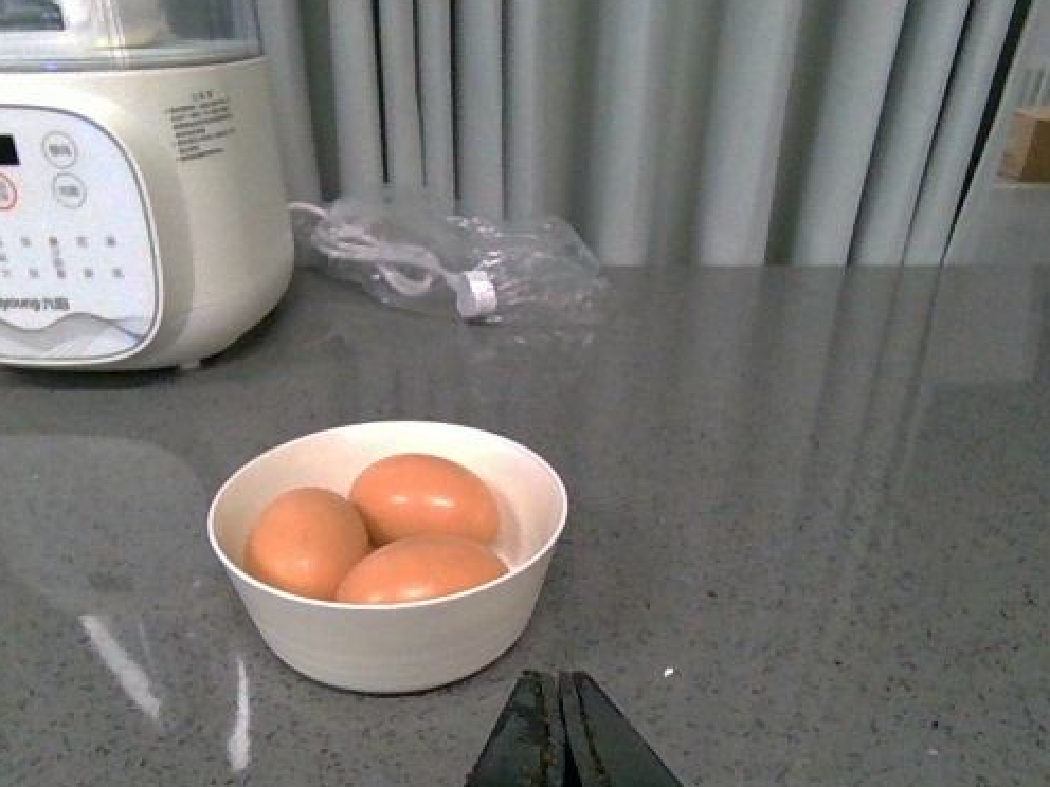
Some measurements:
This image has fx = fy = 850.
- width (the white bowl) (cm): 10.5
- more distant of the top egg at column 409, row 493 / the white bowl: top egg
